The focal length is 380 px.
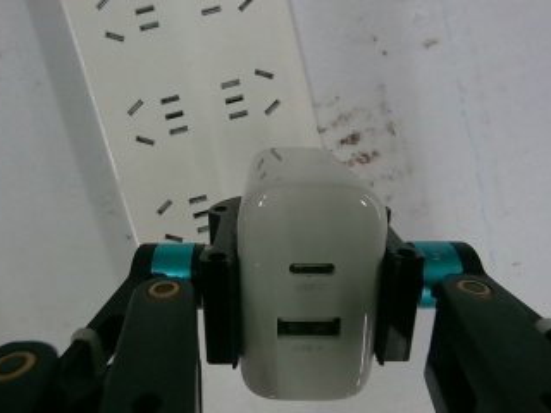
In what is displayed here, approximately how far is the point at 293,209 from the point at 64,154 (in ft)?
0.48

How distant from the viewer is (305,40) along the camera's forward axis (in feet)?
0.59

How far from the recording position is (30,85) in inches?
6.65

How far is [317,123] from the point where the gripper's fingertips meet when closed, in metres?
0.09

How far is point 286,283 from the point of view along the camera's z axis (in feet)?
0.26

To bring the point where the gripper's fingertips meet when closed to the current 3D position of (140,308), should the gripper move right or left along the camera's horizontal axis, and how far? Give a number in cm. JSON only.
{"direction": "left", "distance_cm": 2.7}

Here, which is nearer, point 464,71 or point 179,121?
point 179,121

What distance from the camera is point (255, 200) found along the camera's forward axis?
76 millimetres

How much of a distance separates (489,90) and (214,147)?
142 mm

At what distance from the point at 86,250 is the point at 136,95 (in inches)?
3.29

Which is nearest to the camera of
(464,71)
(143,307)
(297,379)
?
(143,307)

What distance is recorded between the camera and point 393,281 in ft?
0.26

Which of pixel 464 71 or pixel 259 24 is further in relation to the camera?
pixel 464 71

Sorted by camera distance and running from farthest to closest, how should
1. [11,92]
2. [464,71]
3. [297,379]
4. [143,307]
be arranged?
[464,71] > [11,92] > [297,379] > [143,307]

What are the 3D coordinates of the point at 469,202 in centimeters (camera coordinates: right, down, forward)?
(10.0, -0.2, 19.8)

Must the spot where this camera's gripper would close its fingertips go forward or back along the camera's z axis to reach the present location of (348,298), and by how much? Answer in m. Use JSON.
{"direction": "back", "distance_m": 0.031}

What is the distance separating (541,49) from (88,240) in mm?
245

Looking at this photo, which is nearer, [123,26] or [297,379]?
[297,379]

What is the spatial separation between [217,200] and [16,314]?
0.405 feet

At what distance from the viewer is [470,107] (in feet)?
0.63

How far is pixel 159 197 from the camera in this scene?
154 mm

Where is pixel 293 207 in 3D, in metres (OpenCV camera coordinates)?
(0.004, 0.000, 0.075)

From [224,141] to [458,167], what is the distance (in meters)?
0.12

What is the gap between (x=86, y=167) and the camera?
0.18 metres

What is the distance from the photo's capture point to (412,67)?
18.7cm

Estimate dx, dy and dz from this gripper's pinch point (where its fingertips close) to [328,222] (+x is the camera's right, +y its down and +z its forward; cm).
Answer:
(0.8, -0.3, -3.6)

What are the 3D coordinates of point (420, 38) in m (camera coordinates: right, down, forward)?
(0.071, -0.082, 0.185)
